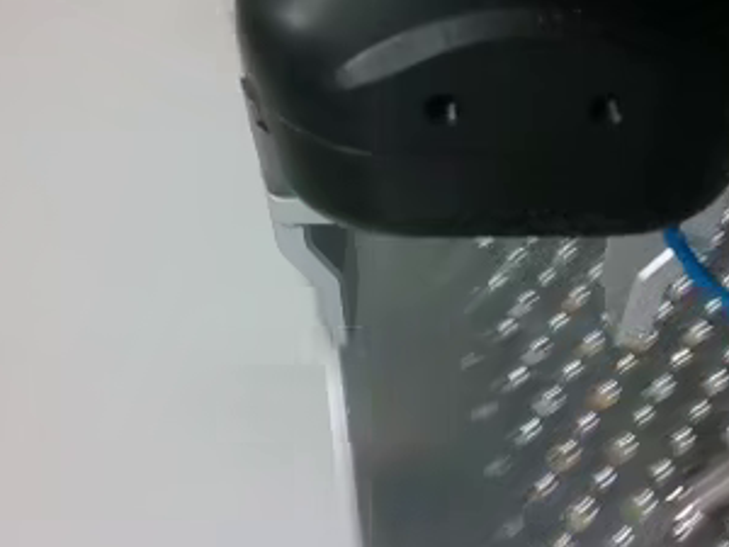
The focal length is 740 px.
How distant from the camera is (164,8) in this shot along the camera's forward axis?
0.370m

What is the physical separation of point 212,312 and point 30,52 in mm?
168

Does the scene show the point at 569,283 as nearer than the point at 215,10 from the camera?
Yes

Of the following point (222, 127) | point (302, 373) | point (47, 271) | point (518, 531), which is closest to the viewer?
point (518, 531)

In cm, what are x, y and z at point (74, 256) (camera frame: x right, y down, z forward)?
(-11.0, -0.6, 29.4)

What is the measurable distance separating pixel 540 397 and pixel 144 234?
0.164m

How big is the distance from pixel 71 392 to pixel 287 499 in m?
0.086

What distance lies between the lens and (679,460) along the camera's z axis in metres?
0.241

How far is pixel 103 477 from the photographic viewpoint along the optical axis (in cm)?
25.0

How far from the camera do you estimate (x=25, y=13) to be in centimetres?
37.1

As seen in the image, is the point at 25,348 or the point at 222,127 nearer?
the point at 25,348

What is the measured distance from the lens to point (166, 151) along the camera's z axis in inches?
12.63

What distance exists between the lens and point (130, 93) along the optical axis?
340 millimetres

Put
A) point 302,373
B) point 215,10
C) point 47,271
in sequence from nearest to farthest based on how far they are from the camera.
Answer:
1. point 302,373
2. point 47,271
3. point 215,10

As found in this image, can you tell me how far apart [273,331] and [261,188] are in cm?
6.7

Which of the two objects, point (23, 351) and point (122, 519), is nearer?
point (122, 519)

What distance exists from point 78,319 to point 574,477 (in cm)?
18.5

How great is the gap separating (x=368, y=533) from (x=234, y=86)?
0.206 meters

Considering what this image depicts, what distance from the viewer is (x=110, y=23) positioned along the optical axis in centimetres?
36.6

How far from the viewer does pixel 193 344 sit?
0.273 metres

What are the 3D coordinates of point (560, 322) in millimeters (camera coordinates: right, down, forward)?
(73, 18, 269)

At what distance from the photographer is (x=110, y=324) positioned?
27.8 centimetres

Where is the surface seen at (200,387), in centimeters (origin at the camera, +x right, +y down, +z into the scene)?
(-5.7, 4.0, 26.4)
